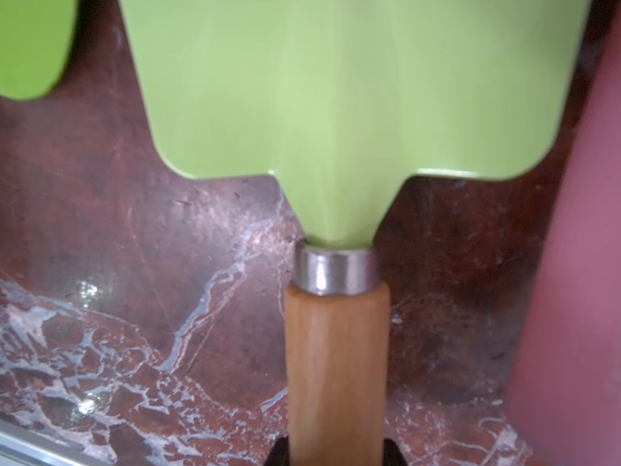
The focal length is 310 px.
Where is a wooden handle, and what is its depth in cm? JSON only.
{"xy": [335, 327], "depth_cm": 6.4}
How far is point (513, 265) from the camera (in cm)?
8.4
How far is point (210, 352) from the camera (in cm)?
11.2
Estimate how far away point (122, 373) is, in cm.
12.3
